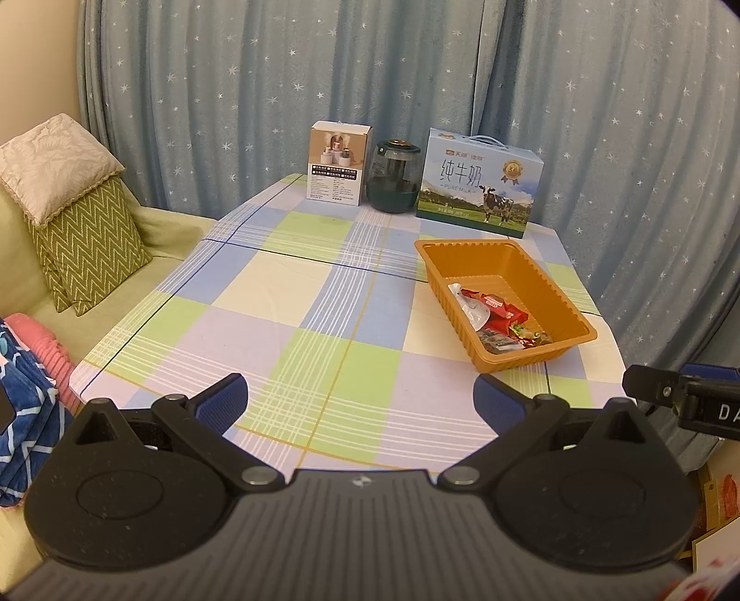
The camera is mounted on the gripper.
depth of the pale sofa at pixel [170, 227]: 1093mm
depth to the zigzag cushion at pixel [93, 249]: 880mm
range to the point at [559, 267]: 697mm
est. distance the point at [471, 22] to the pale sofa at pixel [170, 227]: 1149mm
